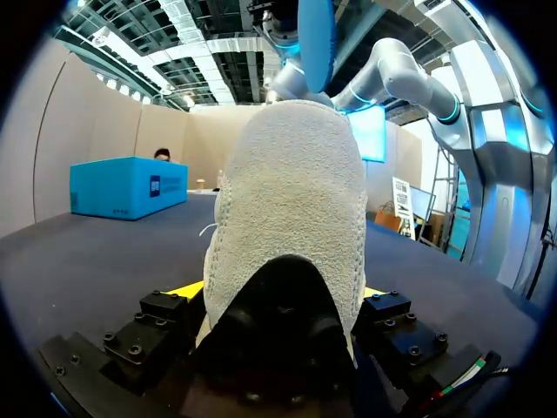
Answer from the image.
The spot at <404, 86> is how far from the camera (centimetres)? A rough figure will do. 29 cm
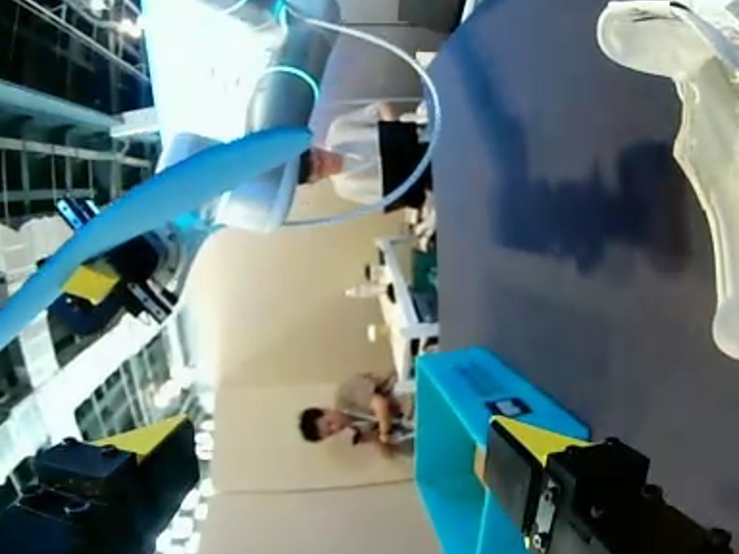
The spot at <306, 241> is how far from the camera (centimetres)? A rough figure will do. 240 cm
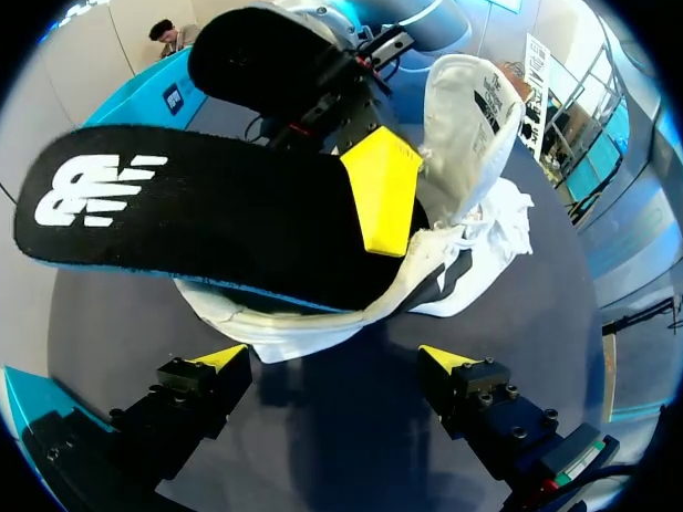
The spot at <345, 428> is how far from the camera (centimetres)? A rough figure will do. 15 cm
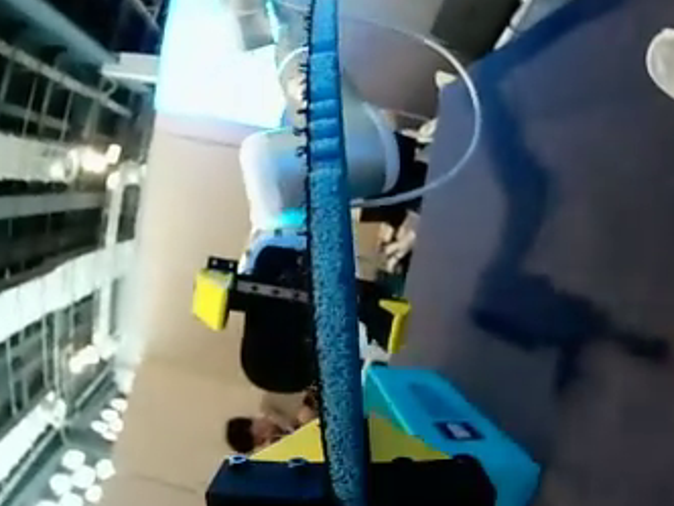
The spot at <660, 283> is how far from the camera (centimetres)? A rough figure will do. 31 cm
